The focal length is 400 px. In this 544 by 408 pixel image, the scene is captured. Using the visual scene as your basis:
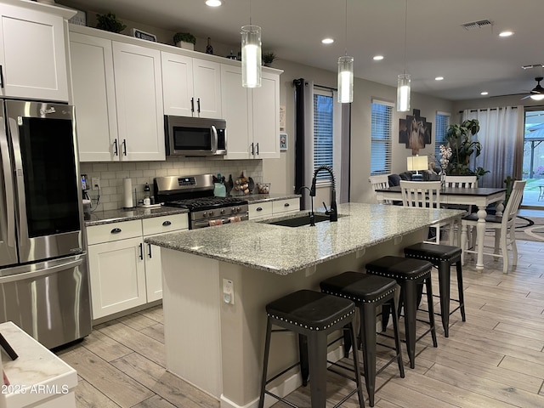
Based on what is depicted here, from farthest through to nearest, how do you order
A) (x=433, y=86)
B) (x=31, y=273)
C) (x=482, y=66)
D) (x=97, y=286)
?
(x=433, y=86), (x=482, y=66), (x=97, y=286), (x=31, y=273)

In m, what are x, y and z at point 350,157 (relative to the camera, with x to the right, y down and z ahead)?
(1.36, -0.80, 6.99)

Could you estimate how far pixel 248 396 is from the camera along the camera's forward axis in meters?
2.12

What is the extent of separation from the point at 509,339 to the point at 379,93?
559 cm

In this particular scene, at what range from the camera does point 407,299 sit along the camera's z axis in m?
2.55

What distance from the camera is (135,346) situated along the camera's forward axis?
9.80 feet

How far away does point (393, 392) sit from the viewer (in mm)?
2348

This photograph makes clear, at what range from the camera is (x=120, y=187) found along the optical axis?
12.9ft

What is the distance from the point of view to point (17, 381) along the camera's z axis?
107 cm

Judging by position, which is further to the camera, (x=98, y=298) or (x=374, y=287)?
(x=98, y=298)

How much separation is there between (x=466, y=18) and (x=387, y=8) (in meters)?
0.95

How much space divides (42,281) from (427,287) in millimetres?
2701

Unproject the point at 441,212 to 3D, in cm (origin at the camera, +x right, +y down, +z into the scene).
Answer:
(141, 7, 336)

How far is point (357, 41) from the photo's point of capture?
4824 mm

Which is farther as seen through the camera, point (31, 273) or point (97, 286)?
point (97, 286)

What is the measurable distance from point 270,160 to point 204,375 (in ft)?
11.8

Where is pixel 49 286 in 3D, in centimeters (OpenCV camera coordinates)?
(-155, 58, 281)

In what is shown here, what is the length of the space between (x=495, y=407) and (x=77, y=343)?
9.25 ft

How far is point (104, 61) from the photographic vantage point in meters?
3.44

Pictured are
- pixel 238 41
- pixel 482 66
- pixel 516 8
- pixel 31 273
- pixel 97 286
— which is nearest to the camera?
pixel 31 273

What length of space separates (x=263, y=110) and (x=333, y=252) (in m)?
3.28

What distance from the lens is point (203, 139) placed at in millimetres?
4273

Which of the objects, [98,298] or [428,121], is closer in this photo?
[98,298]
